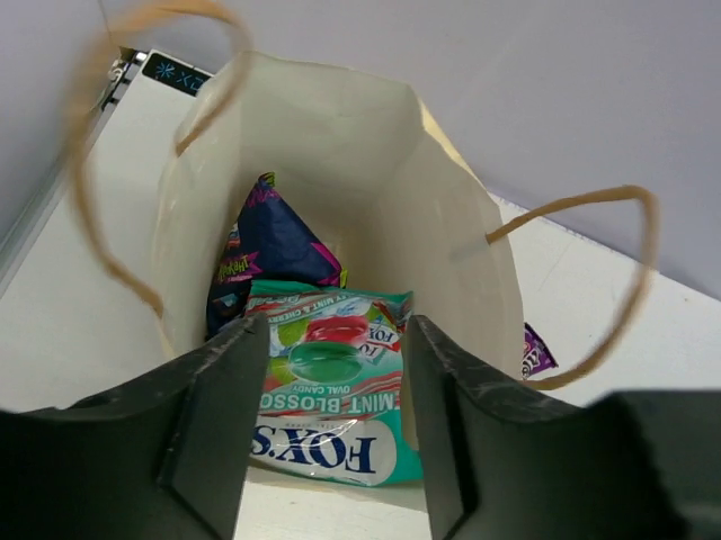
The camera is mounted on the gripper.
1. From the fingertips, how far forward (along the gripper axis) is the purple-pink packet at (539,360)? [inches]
~6.4 inches
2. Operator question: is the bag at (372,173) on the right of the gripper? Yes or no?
Yes
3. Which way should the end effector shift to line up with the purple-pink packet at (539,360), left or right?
Right
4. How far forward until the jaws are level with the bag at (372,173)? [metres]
~0.156 metres
